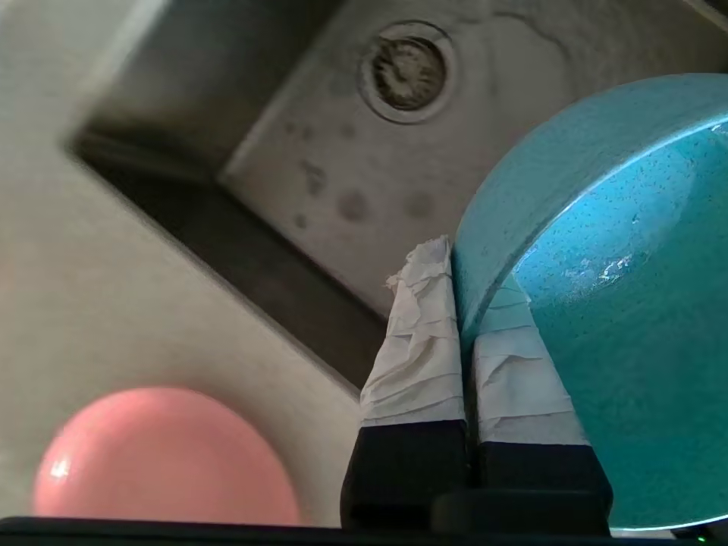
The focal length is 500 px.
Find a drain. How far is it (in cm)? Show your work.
Pixel: (408, 70)
Edges: (360, 72), (455, 72)
Apparent span = 455 − 360 = 95 px
Actual span ≈ 10.4 cm
Distance from the camera = focal length × actual span ÷ apparent span = 500 × 10.4 ÷ 95 = 54.7 cm
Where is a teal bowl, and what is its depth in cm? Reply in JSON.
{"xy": [678, 214], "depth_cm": 14.8}
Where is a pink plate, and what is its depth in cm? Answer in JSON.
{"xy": [155, 457], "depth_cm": 35.2}
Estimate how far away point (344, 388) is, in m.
0.343
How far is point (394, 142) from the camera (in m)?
0.541
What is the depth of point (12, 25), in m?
0.380
